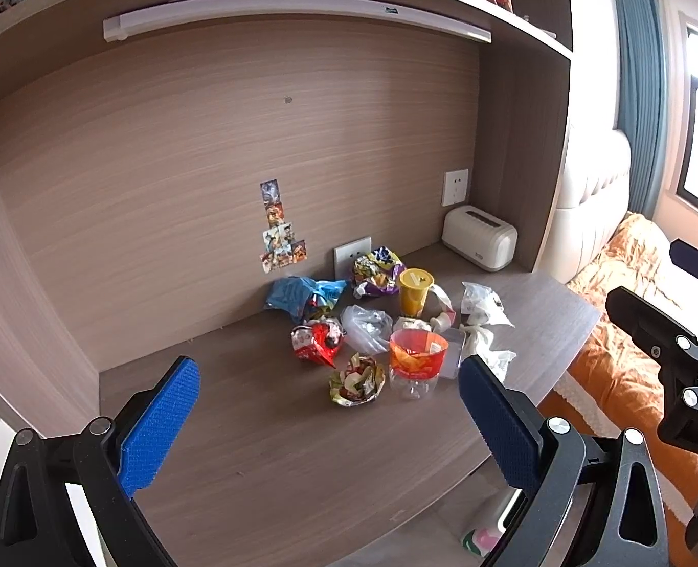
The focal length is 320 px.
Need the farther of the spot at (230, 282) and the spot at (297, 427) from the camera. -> the spot at (230, 282)
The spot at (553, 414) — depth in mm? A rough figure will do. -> 880 mm
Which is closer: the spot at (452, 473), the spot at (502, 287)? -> the spot at (452, 473)
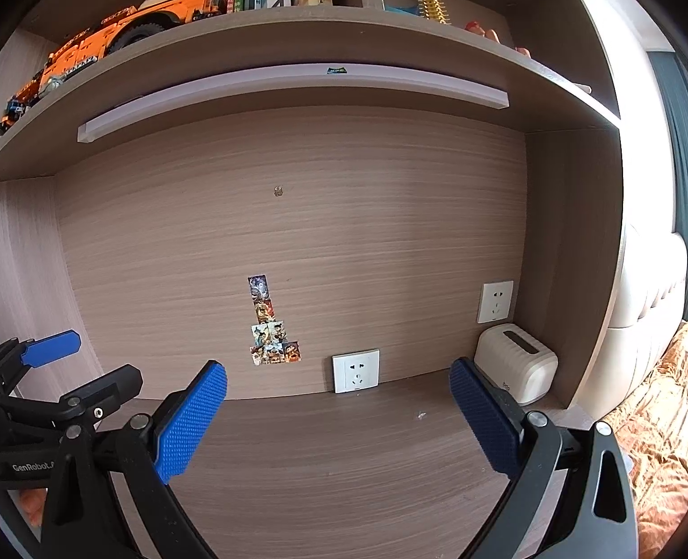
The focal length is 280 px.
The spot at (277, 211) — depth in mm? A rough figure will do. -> 382 mm
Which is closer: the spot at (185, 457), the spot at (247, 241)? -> the spot at (185, 457)
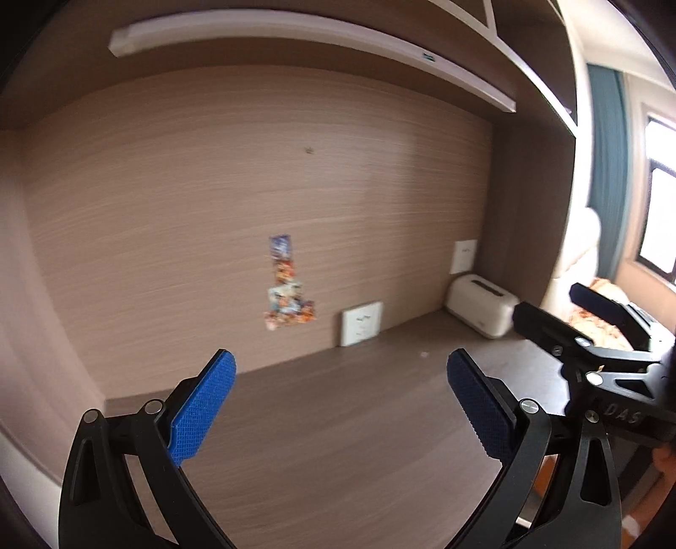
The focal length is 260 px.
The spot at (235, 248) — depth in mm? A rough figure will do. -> 341 mm
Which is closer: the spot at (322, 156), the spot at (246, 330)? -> the spot at (322, 156)
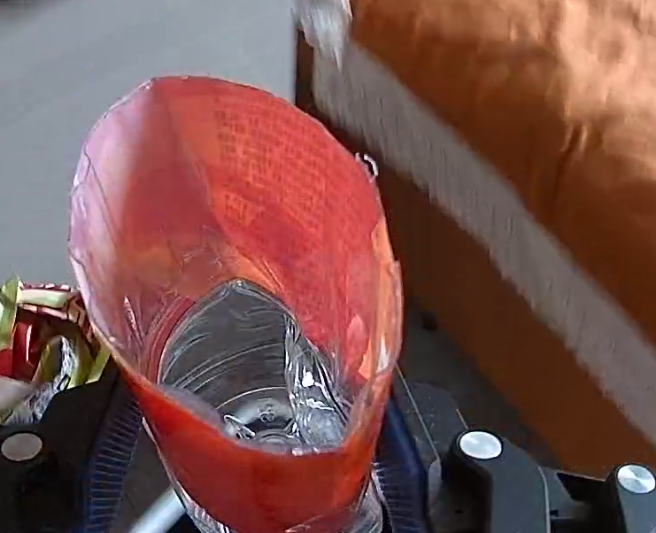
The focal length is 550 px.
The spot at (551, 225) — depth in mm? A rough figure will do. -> 494 mm
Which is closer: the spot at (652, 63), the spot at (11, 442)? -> the spot at (11, 442)
